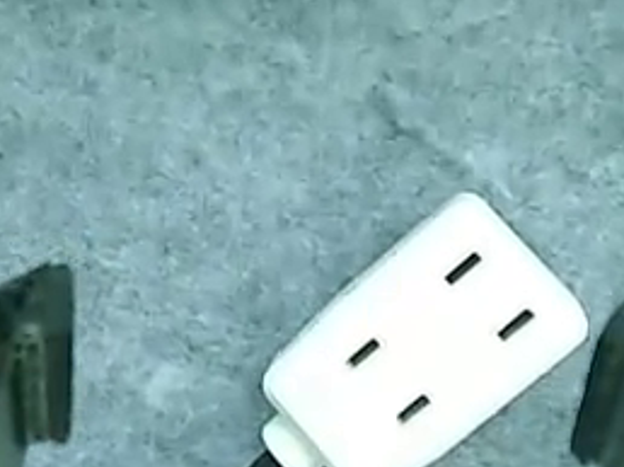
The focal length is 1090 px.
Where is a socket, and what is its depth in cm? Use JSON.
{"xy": [424, 347], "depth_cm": 18.3}
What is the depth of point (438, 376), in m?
0.182
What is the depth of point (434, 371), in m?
0.182
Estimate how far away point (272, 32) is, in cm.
20.9
